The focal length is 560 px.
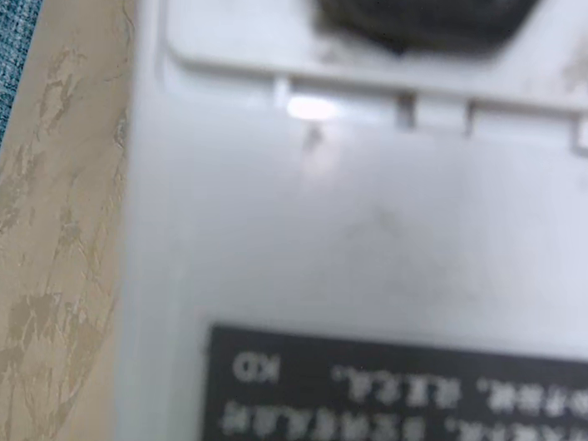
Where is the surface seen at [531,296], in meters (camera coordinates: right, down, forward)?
(0.021, 0.007, 0.049)

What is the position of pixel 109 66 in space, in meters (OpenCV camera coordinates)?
(-0.123, -0.093, 0.415)

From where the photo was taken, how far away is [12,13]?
1.706 ft

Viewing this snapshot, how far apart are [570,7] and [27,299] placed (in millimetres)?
412

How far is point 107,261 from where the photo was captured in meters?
0.362

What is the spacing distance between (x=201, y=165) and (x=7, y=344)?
0.406 metres

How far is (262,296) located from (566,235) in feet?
0.093

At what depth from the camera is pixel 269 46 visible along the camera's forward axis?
5.3 centimetres

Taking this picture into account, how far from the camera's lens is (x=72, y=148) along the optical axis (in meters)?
0.415

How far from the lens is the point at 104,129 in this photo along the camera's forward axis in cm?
40.0

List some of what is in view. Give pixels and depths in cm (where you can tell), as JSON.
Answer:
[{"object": "white remote control", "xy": [393, 240]}, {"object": "closed battery cover", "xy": [239, 0], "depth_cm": 5.4}]

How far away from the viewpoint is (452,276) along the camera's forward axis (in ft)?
0.161

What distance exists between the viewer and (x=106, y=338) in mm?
344

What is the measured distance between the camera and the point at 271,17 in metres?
0.053
